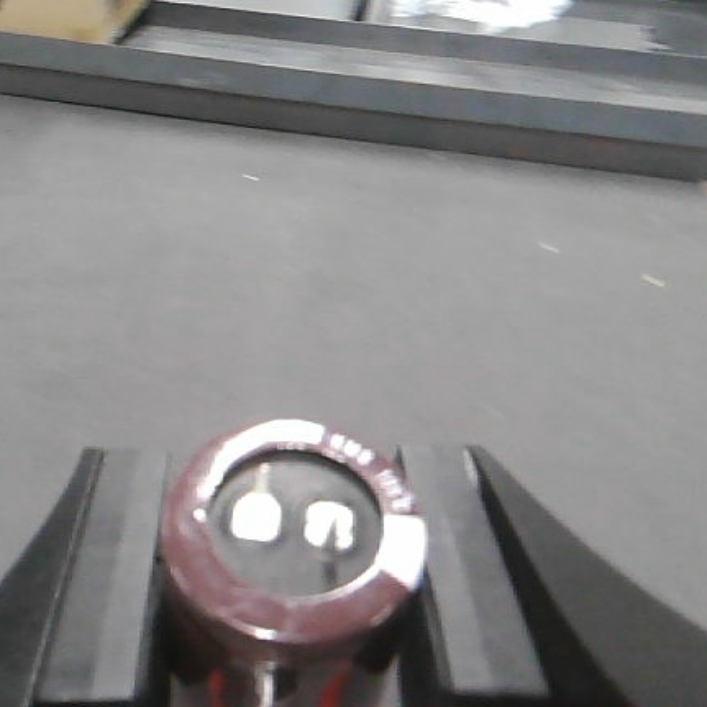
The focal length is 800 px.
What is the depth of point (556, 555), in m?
0.086
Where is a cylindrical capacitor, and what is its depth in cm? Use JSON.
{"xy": [294, 527], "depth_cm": 9.2}
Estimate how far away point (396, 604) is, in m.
0.086
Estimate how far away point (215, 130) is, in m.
0.924
